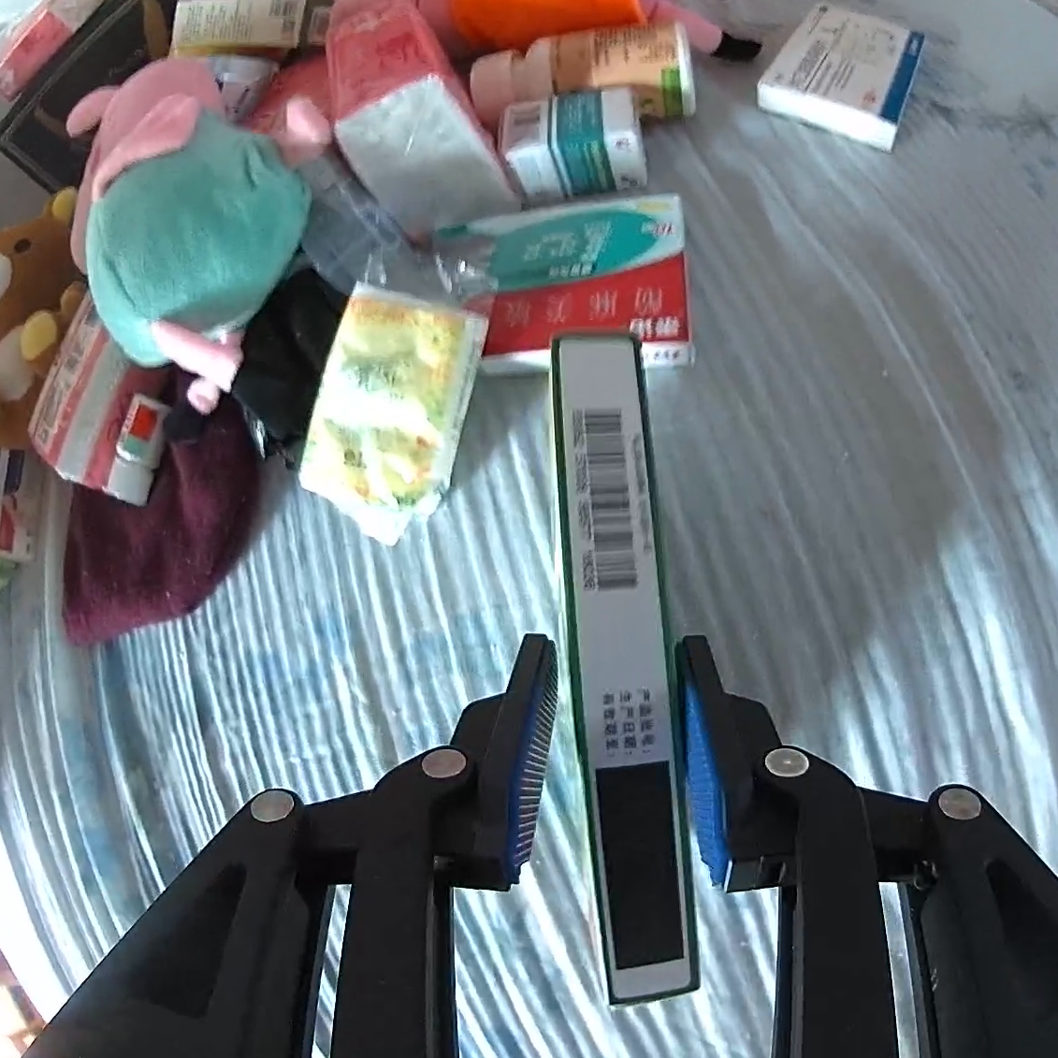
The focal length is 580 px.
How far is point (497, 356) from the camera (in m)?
0.198
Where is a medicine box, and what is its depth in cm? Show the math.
Pixel: (617, 566)
Edges: (570, 672), (673, 664)
Span in the image = sqrt((673 - 570)^2 + (672 - 664)^2) = 103 px
Actual span ≈ 1.8 cm
Distance from the camera = focal length * actual span / span in the image = 580 * 1.8 / 103 = 10.1 cm
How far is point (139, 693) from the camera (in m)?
0.212
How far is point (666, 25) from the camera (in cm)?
19.6
